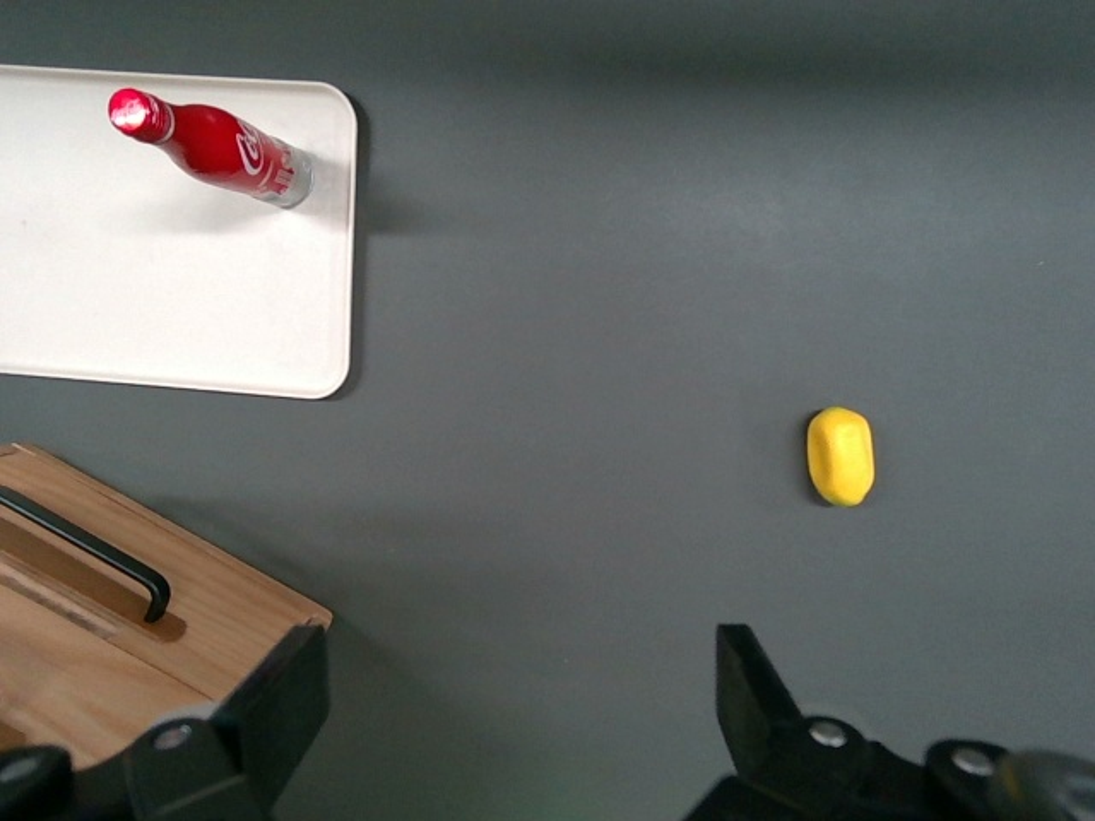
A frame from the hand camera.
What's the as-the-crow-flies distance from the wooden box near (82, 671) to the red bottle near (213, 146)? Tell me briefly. About 342 mm apart.
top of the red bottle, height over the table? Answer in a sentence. Its top is 175 mm up.
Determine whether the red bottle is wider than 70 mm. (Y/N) N
